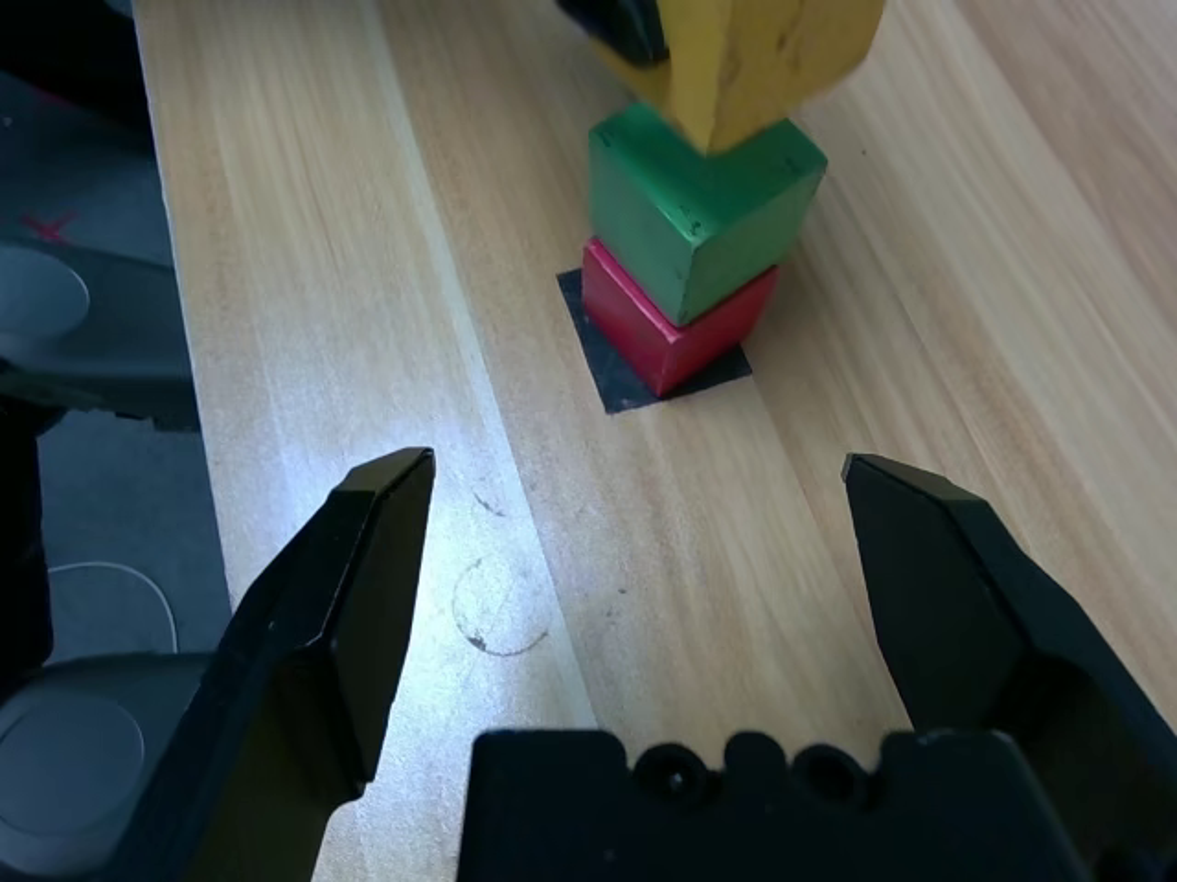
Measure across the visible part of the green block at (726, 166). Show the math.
Real span ≈ 5.2 cm
Edge pixels: (610, 247), (790, 123)
Span in pixels = √((790 - 610)² + (247 - 123)²) = 219 px
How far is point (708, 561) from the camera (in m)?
0.207
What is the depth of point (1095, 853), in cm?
7.2
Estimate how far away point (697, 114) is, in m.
0.123
